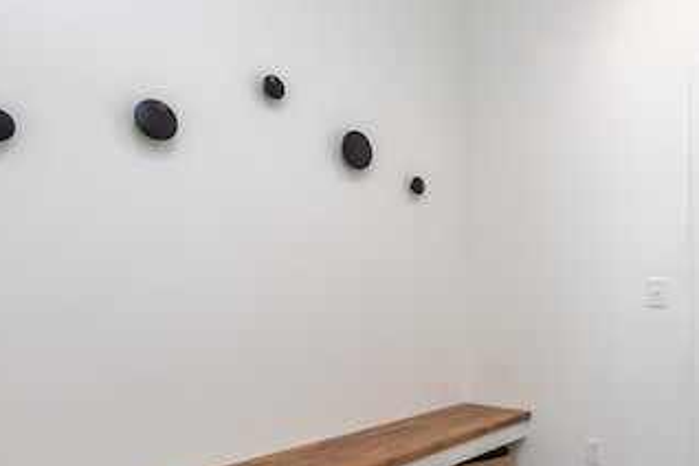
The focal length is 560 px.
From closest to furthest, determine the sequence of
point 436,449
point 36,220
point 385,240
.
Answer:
1. point 36,220
2. point 436,449
3. point 385,240

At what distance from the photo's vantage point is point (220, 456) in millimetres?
2095

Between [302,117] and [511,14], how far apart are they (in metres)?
1.34

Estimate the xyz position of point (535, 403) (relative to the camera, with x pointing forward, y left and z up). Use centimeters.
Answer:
(267, -95, -87)

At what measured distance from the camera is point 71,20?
6.52ft

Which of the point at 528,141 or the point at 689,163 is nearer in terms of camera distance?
the point at 689,163

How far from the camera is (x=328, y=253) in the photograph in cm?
248

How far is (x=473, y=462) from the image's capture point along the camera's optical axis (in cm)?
256

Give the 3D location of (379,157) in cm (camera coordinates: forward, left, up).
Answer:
(271, -17, 34)

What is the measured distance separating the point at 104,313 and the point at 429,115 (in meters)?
1.77

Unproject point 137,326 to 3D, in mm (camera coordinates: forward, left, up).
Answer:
(1988, 639, -311)

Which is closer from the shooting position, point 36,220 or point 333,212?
point 36,220

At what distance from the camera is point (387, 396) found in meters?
2.62

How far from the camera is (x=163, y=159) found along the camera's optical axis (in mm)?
2104

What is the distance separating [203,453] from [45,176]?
995 mm

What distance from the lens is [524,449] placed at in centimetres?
270

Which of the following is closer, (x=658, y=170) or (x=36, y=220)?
(x=36, y=220)

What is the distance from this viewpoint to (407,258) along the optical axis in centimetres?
278

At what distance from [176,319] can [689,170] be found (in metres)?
2.06

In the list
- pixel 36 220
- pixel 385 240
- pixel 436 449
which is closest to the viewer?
pixel 36 220

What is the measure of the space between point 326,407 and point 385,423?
0.36 meters

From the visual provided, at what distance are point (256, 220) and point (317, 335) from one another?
0.53 metres

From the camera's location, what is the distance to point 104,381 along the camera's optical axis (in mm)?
1912
